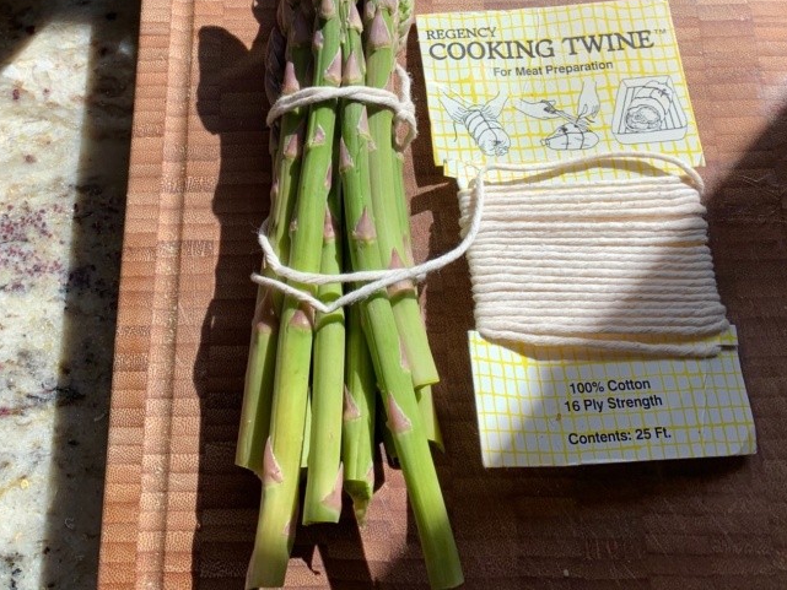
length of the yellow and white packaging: 14.3 cm
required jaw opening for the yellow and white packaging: 7.5 cm
